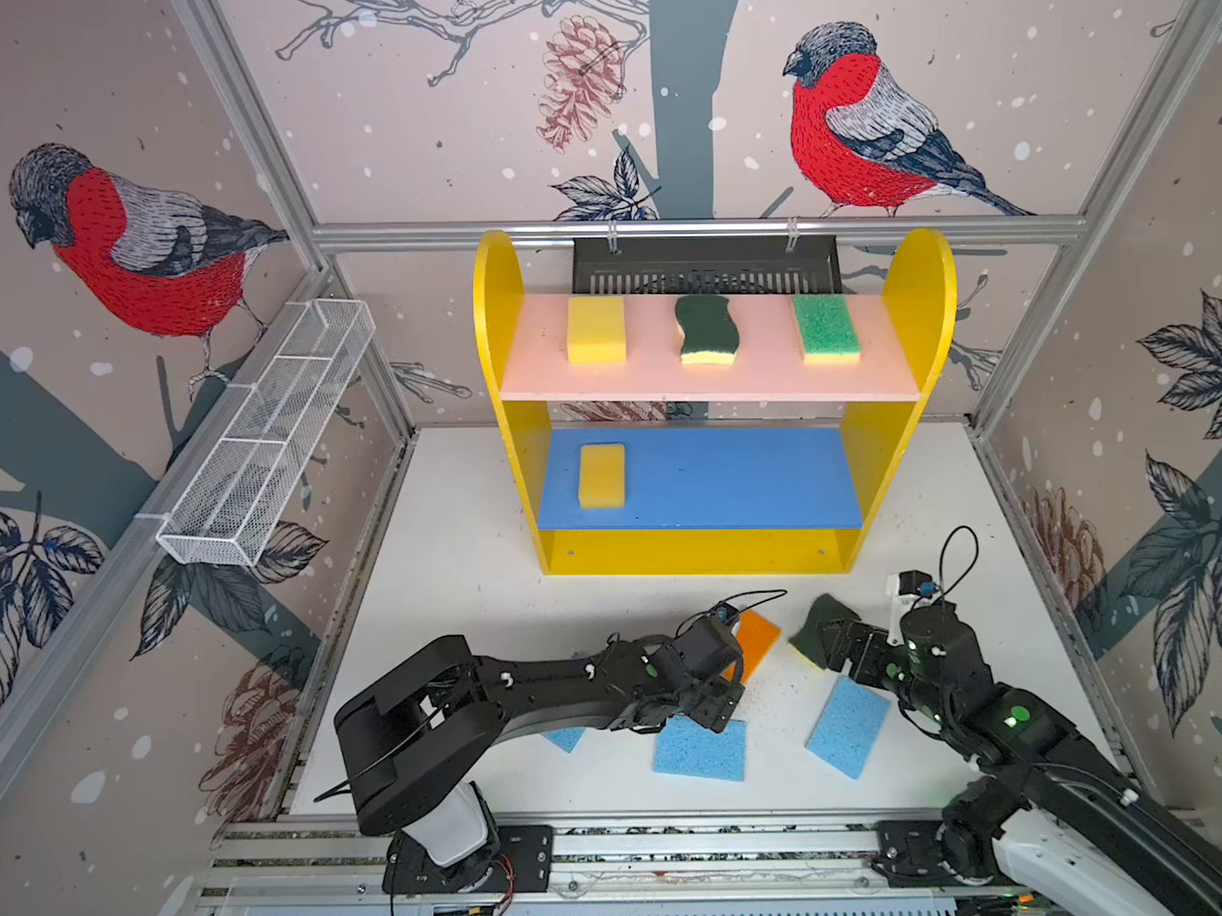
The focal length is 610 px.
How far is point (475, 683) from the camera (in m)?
0.481
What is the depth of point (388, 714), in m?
0.462
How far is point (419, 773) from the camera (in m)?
0.433
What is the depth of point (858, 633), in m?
0.725
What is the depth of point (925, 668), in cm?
61.6
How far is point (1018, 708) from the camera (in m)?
0.575
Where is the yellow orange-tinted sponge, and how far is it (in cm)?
(601, 466), 94.6 cm
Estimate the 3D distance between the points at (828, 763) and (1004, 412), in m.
0.794
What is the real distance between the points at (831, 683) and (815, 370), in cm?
46.8
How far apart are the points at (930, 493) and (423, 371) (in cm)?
99.4
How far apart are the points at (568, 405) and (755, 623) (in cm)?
59.6
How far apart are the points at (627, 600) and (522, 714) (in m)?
0.513
